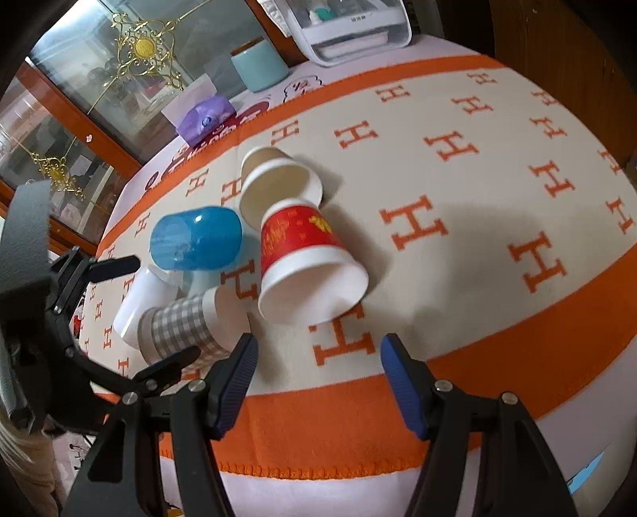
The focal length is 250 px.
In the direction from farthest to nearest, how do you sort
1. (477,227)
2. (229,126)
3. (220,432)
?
1. (229,126)
2. (477,227)
3. (220,432)

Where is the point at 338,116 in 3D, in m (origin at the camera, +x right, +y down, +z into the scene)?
(0.026, -0.217, 0.285)

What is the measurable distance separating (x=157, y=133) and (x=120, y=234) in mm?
383

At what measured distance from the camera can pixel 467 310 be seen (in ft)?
0.480

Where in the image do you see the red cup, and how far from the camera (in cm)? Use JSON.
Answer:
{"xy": [306, 259], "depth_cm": 13.2}

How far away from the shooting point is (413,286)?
0.168 meters

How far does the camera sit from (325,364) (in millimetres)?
170

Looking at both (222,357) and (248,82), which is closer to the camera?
(222,357)

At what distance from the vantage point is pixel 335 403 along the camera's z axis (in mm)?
156

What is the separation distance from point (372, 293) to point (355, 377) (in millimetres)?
63

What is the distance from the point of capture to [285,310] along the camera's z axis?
0.539 feet

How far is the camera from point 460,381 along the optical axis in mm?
130

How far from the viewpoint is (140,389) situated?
102mm

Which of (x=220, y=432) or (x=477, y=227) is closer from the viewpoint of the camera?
(x=220, y=432)

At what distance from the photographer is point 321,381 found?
0.543ft

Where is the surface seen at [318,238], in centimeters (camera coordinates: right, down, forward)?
(-0.1, -2.1, 14.6)

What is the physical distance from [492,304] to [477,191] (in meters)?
0.102
